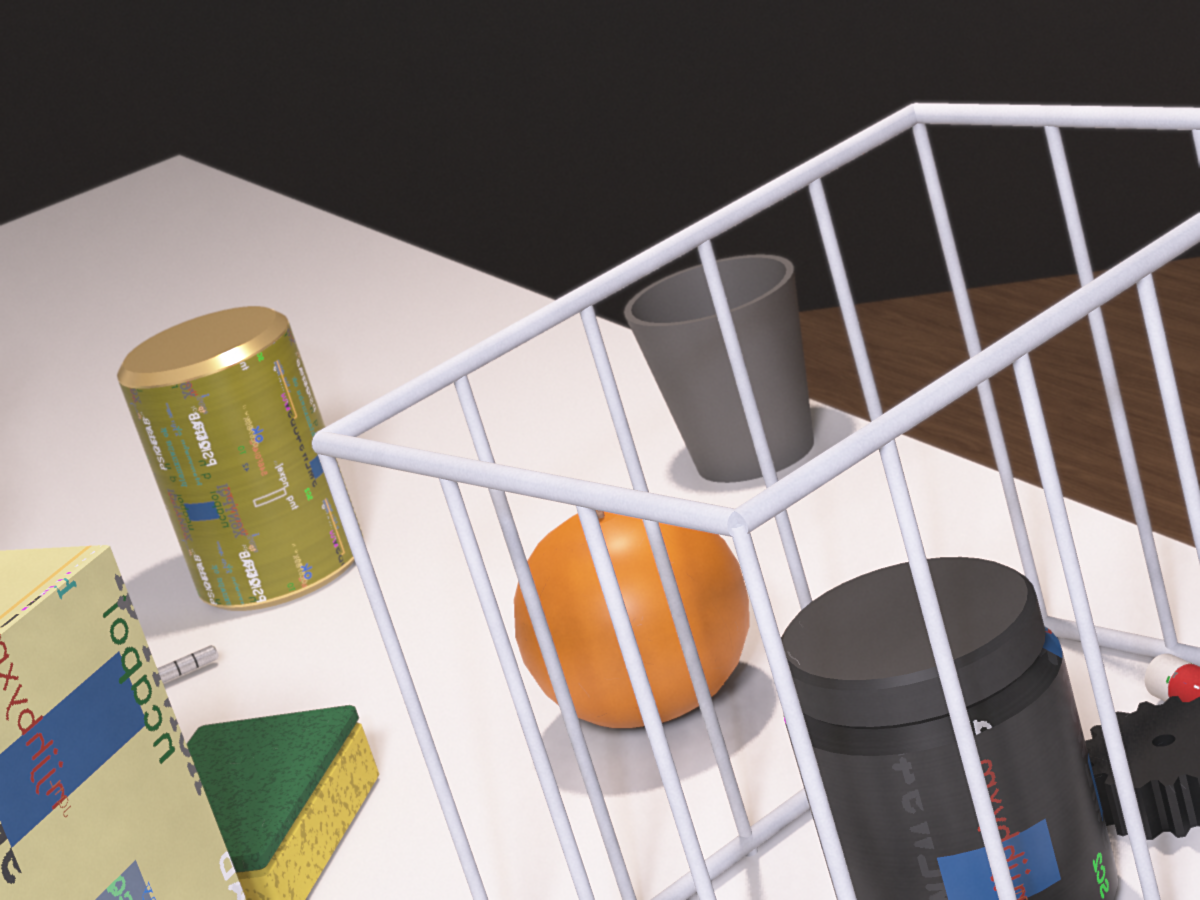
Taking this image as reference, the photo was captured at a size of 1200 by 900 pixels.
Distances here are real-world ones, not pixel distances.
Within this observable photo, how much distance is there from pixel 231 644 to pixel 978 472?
30.9cm

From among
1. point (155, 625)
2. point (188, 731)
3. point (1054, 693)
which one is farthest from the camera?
point (155, 625)

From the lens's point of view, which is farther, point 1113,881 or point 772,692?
point 772,692

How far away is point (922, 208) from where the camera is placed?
134.57 inches

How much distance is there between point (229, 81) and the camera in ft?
12.12

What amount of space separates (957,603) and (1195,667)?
138 mm

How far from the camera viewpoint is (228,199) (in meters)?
1.80

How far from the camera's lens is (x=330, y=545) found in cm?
113.4

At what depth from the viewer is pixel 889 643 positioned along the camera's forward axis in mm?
726

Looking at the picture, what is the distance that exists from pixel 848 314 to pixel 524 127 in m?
2.76

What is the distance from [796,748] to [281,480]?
0.53 m

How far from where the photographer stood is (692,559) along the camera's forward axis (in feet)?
2.98

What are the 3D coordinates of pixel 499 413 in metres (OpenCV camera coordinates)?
(-0.047, -0.017, 1.272)

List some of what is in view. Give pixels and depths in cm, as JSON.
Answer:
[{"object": "cup", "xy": [707, 371], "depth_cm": 108.9}, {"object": "gear", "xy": [1154, 767], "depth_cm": 78.6}]

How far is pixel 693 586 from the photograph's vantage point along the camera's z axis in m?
0.90

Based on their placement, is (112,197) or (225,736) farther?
(112,197)

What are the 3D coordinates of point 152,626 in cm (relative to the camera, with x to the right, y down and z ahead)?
(-18.9, 7.4, 115.1)

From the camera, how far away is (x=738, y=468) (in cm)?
111.1
